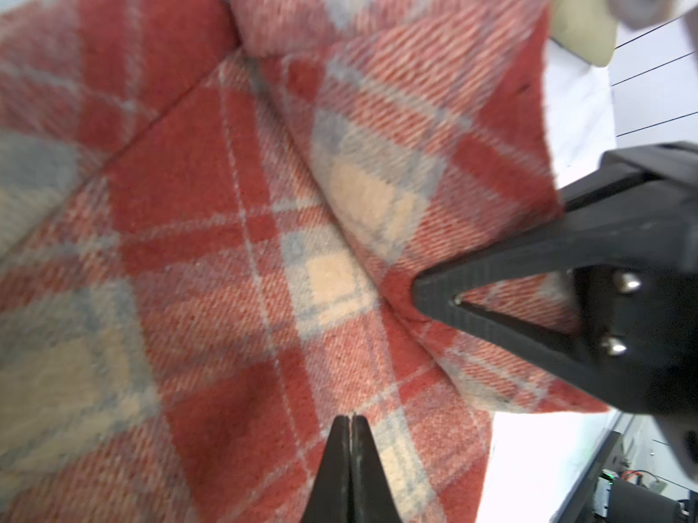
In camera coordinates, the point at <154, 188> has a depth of 92 mm.
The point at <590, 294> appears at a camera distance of 104 mm.
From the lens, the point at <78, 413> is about 81 mm away.
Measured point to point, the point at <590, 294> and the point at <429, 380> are 84 mm apart.
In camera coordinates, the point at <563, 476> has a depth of 281 mm.
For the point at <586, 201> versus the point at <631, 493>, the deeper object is the point at <631, 493>.
